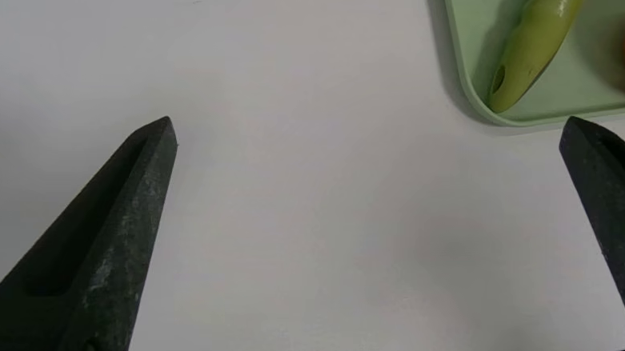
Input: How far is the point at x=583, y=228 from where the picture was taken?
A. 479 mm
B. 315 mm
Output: B
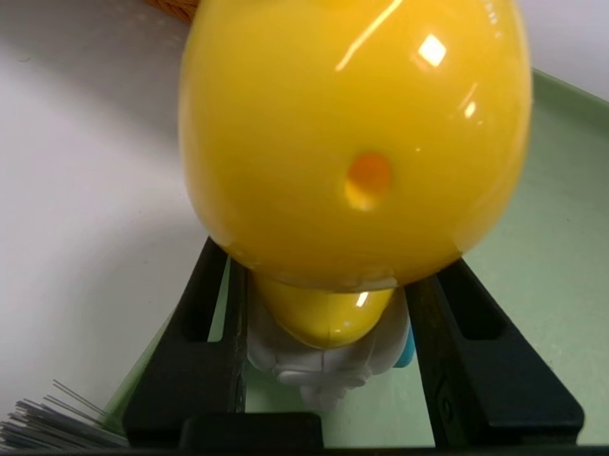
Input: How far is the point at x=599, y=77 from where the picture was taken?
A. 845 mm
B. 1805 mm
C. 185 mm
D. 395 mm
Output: C
